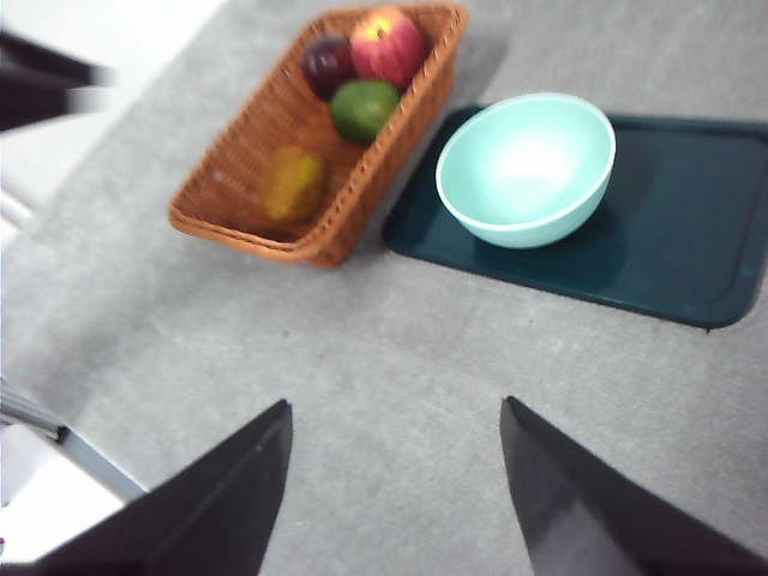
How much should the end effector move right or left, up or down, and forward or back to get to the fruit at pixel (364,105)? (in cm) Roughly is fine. 3cm left, 5cm up, 39cm forward
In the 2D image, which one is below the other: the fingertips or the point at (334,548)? the point at (334,548)
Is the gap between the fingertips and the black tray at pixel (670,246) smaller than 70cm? yes
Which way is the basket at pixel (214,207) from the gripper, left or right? left
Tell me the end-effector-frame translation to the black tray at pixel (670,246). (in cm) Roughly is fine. 18cm right, 3cm down, 24cm forward
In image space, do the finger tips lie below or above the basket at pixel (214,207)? below
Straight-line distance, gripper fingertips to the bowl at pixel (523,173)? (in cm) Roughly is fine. 34cm
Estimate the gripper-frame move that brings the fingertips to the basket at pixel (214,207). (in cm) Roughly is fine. 17cm left, 4cm down, 41cm forward
